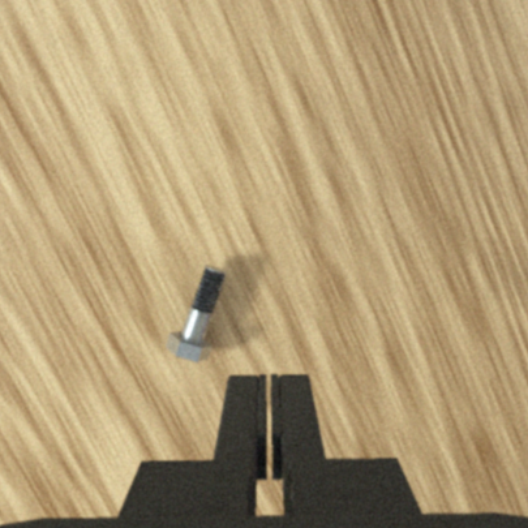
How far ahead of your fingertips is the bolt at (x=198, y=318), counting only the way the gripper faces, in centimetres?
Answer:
about 4.2 cm
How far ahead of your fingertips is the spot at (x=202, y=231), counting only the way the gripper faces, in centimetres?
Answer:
about 5.3 cm
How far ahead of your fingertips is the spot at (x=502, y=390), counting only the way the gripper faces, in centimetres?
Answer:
about 6.4 cm
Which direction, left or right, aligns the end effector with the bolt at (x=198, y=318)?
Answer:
left
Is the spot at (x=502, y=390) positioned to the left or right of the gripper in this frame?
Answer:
right
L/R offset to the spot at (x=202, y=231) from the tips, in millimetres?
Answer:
left: 21 mm
